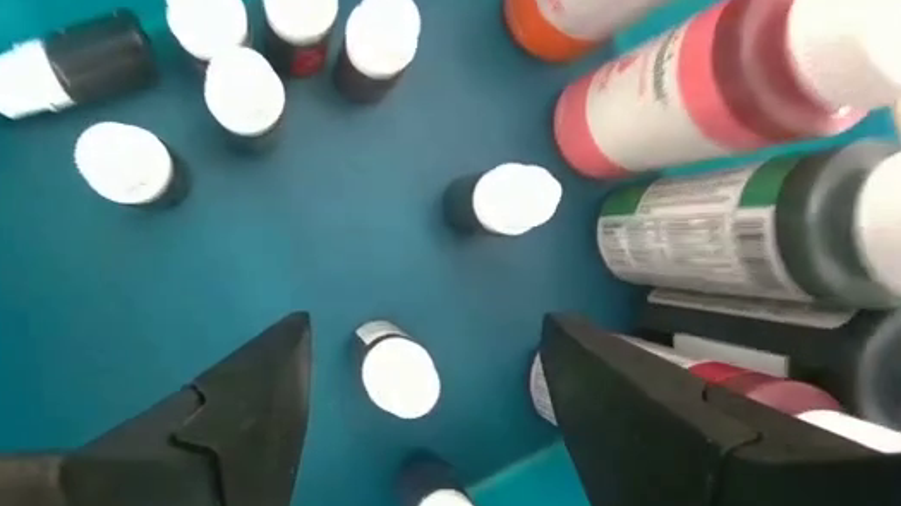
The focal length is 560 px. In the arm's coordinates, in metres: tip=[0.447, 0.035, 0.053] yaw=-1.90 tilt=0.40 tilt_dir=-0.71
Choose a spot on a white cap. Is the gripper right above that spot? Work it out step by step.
White cap: pixel (122, 156)
Where the gripper would land: (375, 297)
Error right in the image: about -0.063 m
Error up in the image: about 0.036 m
Image right, in the arm's axes = (cos(yaw), sin(yaw)) = (cos(-1.90), sin(-1.90)) = (-0.323, -0.946)
Image up, in the arm's axes = (-sin(yaw), cos(yaw)) = (0.946, -0.323)
Move = error right * image right + error up * image up = -0.063 * (-0.323, -0.946) + 0.036 * (0.946, -0.323) = (0.054, 0.048) m
Goal = tip + move = (0.447, 0.035) + (0.054, 0.048) = (0.501, 0.083) m
Length of the move = sqrt(0.054^2 + 0.048^2) = 0.072 m
Lined up (within 0.02 m)? 0.072 >= 0.02, so no
